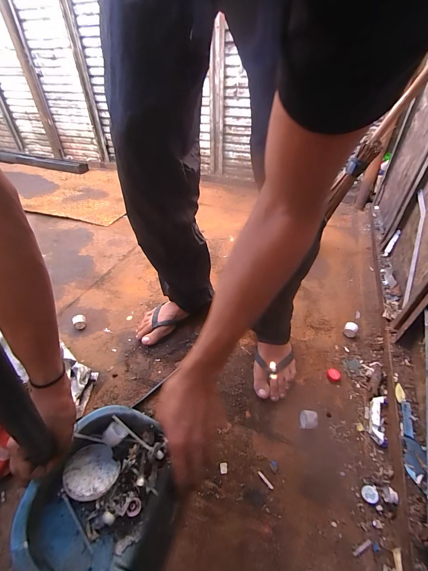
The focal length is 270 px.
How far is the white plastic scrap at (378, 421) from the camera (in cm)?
54.0
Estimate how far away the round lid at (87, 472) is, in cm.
43.7
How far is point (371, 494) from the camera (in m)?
0.44
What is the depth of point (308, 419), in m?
0.52
